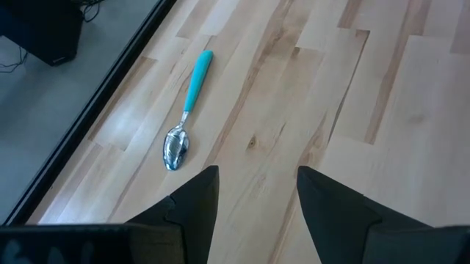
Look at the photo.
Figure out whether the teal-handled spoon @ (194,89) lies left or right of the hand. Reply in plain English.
Measured against the claw, the teal-handled spoon @ (194,89) lies left.

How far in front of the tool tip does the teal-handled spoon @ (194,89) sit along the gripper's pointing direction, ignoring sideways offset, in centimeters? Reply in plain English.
Measured along the approach axis, the fingertips are short of the teal-handled spoon @ (194,89) by 25 cm.

